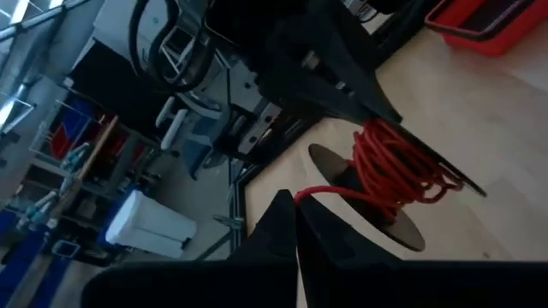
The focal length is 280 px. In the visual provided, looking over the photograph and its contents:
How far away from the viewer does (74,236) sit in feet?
10.33

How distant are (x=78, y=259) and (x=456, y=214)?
13.665 ft

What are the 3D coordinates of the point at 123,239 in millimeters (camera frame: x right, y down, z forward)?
(-1199, 661, 2170)

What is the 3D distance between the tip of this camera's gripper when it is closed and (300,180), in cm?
40.6

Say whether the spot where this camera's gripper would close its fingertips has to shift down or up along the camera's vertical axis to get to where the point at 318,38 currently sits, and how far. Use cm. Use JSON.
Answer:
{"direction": "up", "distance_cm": 8.7}

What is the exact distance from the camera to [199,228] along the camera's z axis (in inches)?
96.76

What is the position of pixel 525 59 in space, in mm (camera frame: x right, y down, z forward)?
(287, -112, 315)

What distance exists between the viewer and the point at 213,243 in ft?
7.09

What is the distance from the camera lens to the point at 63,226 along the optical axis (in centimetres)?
307.0

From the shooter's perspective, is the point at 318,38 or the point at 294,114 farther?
the point at 294,114

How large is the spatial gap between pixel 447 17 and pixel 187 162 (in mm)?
1686

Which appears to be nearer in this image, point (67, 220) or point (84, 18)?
point (67, 220)

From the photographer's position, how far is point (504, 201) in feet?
0.87

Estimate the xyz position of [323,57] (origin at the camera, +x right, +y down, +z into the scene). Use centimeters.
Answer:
(2.7, -5.6, 15.6)

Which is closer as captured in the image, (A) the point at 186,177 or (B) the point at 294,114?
(B) the point at 294,114

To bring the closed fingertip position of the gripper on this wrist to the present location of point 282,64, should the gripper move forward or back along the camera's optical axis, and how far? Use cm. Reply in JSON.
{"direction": "forward", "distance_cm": 5.9}

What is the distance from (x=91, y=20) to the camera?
13.381 feet

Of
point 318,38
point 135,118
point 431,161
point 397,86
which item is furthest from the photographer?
point 135,118

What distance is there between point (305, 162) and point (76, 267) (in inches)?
206.87

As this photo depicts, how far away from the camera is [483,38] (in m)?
0.32

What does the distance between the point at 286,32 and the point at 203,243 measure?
2329mm

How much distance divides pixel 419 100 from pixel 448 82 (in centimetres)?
4.2

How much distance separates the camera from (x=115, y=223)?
2259mm

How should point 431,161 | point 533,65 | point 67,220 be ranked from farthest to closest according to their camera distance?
point 67,220 → point 533,65 → point 431,161

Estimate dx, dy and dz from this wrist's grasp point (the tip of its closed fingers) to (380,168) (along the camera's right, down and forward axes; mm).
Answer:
(38, -14, 16)

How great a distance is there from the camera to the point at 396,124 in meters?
0.12

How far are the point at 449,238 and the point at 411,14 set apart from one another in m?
0.37
